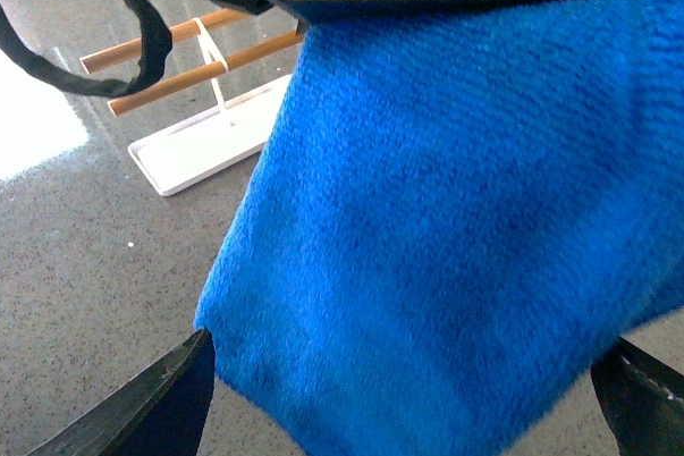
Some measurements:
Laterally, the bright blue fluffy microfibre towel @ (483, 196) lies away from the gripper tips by 1.4 cm to the right.
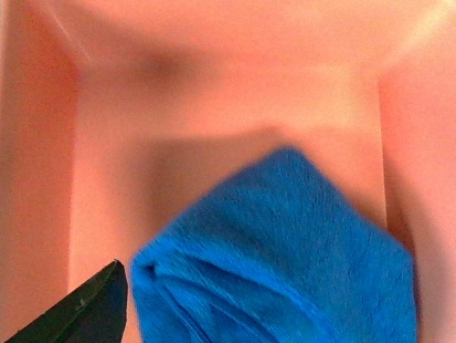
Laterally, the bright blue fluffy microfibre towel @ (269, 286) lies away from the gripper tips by 0.6 cm to the left.
